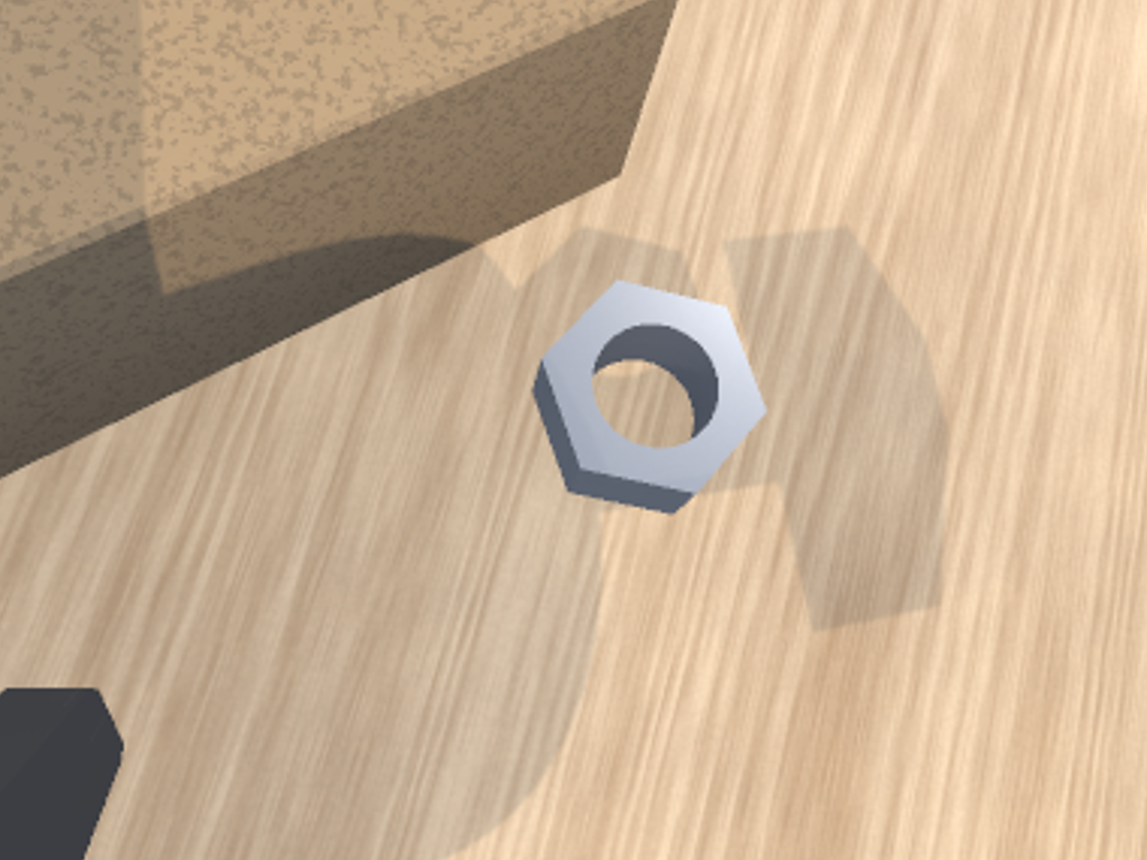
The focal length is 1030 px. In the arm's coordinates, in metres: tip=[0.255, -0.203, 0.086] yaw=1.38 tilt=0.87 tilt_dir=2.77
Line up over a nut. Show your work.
Nut: at (671, 348)
Going straight down, the gripper lands at: (601, 719)
Error right in the picture ≈ 0.008 m
Error up in the picture ≈ 0.049 m
Picture right, in the arm's axes = (cos(yaw), sin(yaw)) = (cos(1.38), sin(1.38)) = (0.190, 0.982)
Picture up, in the arm's axes = (-sin(yaw), cos(yaw)) = (-0.982, 0.190)
Move = error right · picture right + error up · picture up = 0.008 · (0.190, 0.982) + 0.049 · (-0.982, 0.190) = (-0.047, 0.017) m
New position = tip + move = (0.255, -0.203) + (-0.047, 0.017) = (0.208, -0.186) m
Length of the move = √((-0.047)² + 0.017²) = 0.050 m
Already lined up (within 0.02 m)? 0.050 ≥ 0.02, so no
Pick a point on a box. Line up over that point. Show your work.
Box: at (113, 110)
Going straight down, the gripper lands at: (601, 719)
Error right in the picture ≈ -0.052 m
Error up in the picture ≈ 0.054 m
Picture right, in the arm's axes = (cos(yaw), sin(yaw)) = (cos(1.38), sin(1.38)) = (0.190, 0.982)
Picture up, in the arm's axes = (-sin(yaw), cos(yaw)) = (-0.982, 0.190)
Move = error right · picture right + error up · picture up = -0.052 · (0.190, 0.982) + 0.054 · (-0.982, 0.190) = (-0.063, -0.041) m
New position = tip + move = (0.255, -0.203) + (-0.063, -0.041) = (0.192, -0.244) m
Length of the move = √((-0.063)² + (-0.041)²) = 0.075 m
Already lined up (within 0.02 m)? 0.075 ≥ 0.02, so no
